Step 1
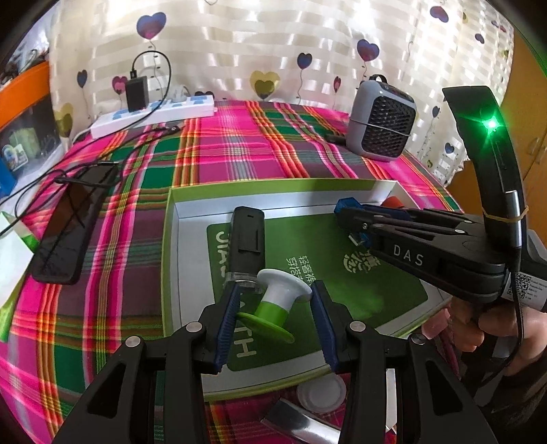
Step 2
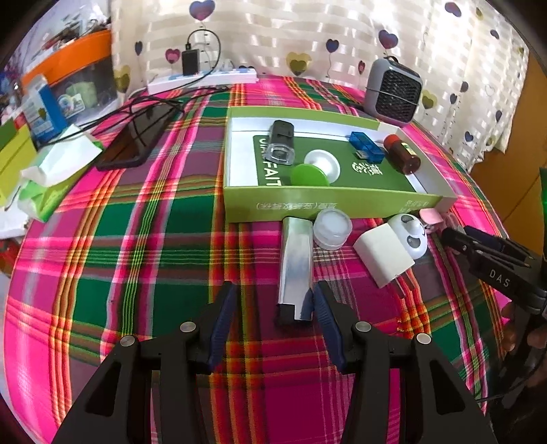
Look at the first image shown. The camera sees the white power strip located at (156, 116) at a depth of 29 cm.
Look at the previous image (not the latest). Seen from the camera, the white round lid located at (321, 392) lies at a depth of 9 cm.
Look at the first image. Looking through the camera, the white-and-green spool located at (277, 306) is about 10 cm away.
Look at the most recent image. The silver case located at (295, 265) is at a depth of 13 cm.
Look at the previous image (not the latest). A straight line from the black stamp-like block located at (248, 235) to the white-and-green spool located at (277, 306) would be 6 cm long.
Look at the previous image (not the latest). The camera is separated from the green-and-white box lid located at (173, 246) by 14 cm.
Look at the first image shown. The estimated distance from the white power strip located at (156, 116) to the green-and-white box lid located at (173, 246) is 30 cm.
